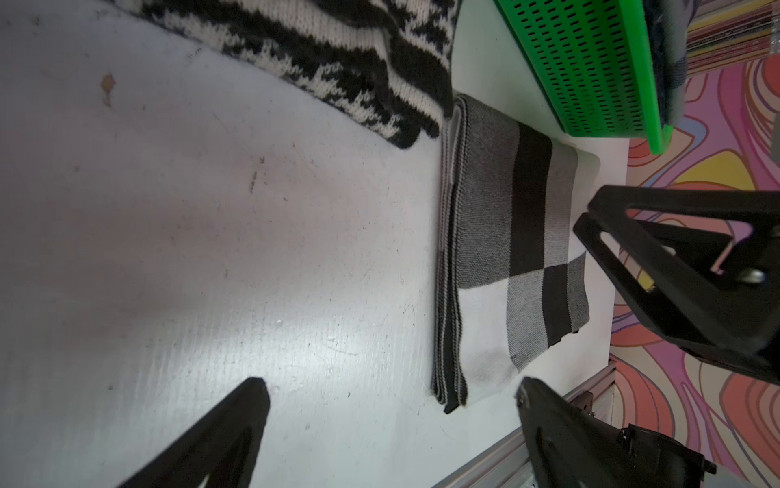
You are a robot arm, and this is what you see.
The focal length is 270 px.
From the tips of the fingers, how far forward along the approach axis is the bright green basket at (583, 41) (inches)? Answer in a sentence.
Projected onto the approach axis, the distance from the fingertips to the bright green basket at (583, 41) comes to 8.8 in.

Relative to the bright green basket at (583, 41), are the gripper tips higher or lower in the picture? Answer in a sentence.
In the picture, the gripper tips appear lower than the bright green basket at (583, 41).

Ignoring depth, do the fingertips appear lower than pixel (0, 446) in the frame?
No.

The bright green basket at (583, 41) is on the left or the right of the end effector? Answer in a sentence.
To grasp the bright green basket at (583, 41), the jaws have to slide right.

